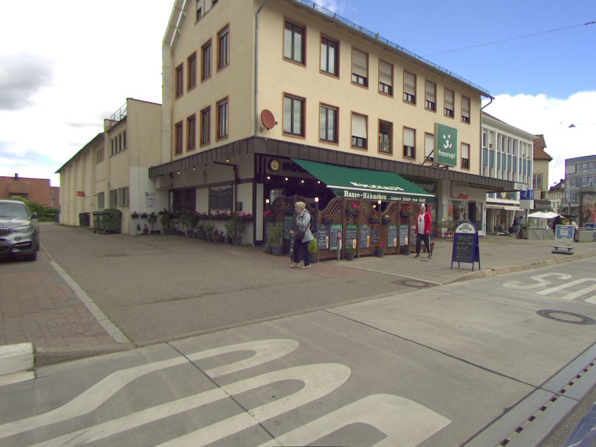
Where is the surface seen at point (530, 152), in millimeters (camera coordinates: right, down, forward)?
(24186, -7084, 37589)

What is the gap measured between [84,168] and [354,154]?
27.7 m

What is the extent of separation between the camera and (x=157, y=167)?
19748mm

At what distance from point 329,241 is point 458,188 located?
1511 cm

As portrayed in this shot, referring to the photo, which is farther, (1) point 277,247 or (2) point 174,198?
(2) point 174,198

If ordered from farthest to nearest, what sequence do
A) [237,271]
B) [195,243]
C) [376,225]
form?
[195,243]
[376,225]
[237,271]

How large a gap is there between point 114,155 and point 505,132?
32750 millimetres

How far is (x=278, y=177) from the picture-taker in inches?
573

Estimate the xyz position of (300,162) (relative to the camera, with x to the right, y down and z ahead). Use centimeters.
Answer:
(9, -195, 1242)

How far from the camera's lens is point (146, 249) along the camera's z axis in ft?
44.5

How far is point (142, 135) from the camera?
20632 millimetres

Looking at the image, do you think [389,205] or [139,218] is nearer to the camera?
[389,205]

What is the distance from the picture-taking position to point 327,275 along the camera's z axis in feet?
28.4

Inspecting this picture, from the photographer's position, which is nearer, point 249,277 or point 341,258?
point 249,277

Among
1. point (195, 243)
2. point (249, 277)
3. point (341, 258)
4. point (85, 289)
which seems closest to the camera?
point (85, 289)

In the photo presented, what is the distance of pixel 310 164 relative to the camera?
12668mm

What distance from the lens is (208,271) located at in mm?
8848

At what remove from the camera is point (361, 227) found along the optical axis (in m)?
11.9

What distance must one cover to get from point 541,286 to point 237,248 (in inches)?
357

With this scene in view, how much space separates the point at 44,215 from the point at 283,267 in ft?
213

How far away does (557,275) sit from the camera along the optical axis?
382 inches

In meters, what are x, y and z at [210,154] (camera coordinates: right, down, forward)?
(-3.37, -2.57, 14.38)

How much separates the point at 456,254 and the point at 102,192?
2488 cm
